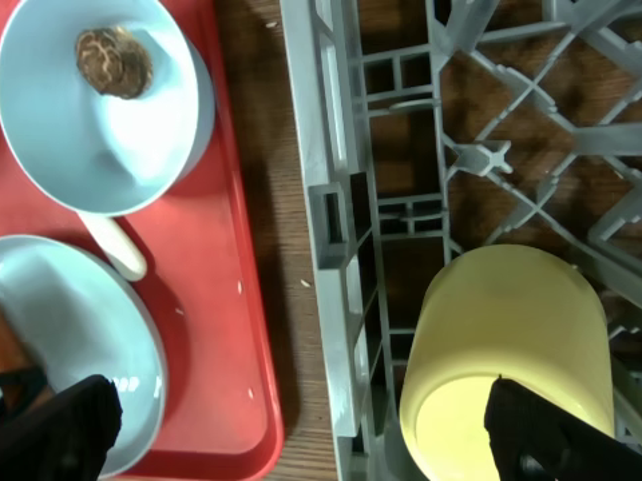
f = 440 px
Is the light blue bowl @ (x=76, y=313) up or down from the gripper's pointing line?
Down
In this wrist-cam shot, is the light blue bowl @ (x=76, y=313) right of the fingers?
No
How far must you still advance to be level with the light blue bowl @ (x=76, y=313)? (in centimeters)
About 18.3 cm
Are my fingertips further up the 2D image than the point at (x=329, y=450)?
Yes
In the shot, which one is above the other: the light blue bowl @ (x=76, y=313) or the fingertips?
The light blue bowl @ (x=76, y=313)
